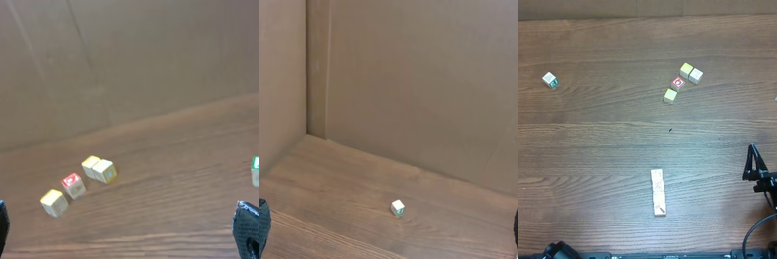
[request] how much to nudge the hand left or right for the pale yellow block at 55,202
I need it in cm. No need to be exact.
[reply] Roughly 11 centimetres left for the pale yellow block at 55,202.
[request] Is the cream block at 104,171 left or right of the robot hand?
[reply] Looks like left.
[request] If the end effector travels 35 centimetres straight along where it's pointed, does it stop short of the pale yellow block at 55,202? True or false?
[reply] False
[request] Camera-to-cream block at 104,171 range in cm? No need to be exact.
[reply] Estimated at 43 centimetres.
